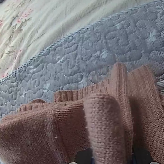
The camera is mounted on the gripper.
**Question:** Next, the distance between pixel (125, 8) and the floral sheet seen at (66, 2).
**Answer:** approximately 202 millimeters

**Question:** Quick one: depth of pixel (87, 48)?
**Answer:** approximately 260 millimeters

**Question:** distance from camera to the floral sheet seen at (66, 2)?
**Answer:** approximately 372 millimeters

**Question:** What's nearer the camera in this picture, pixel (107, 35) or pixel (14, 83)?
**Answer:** pixel (107, 35)

